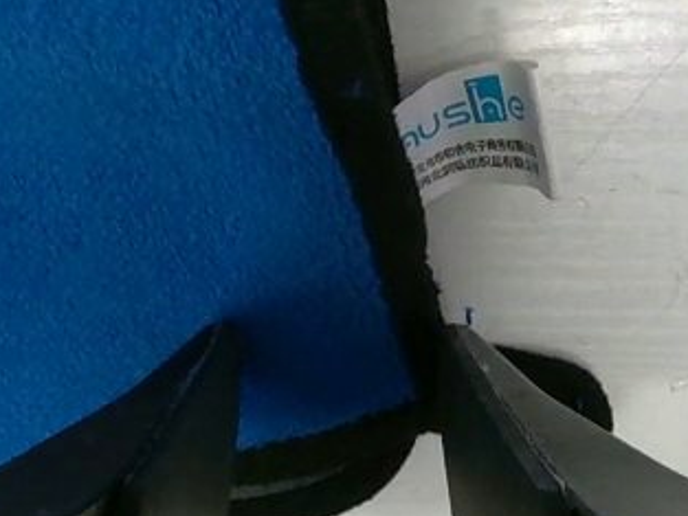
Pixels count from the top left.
* **depth to the point at column 653, row 273:** 149 millimeters
* **camera-nearest of the point at column 256, row 301 and the point at column 139, row 411:** the point at column 139, row 411
* **the point at column 354, row 200 vs the point at column 572, row 323 farther:** the point at column 572, row 323
* **dist the point at column 139, row 14 to the point at column 572, row 323:** 91 millimeters
* **depth to the point at column 451, row 113:** 134 millimeters
